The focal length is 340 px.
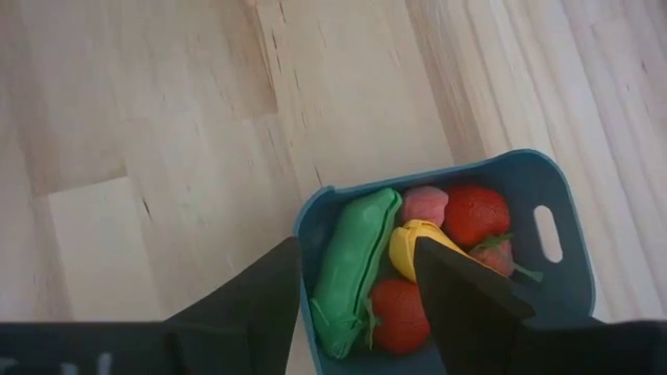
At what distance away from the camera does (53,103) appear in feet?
0.60

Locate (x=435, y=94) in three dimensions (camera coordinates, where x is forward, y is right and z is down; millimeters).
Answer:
(241, 75, -68)

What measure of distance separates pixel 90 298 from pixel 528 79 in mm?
328

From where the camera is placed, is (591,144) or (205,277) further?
(591,144)

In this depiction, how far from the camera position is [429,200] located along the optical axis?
0.20 m

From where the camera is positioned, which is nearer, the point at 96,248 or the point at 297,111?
the point at 96,248

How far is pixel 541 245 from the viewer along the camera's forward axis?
0.19 m

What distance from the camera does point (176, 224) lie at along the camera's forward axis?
0.19 meters

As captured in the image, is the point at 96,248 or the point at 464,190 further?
the point at 464,190

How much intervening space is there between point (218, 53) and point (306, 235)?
125mm

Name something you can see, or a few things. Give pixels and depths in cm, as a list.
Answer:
- dark-blue tub (552,177): 18.3 cm

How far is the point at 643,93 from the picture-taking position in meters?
0.29

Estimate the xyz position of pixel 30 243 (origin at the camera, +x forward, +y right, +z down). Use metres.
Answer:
(0.172, -0.154, 0.028)

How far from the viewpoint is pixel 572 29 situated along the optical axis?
0.28 meters

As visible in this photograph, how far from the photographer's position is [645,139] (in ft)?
0.93

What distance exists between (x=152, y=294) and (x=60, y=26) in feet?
0.52

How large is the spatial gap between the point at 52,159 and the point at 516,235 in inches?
10.49

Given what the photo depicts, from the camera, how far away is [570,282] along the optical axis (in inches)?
6.91
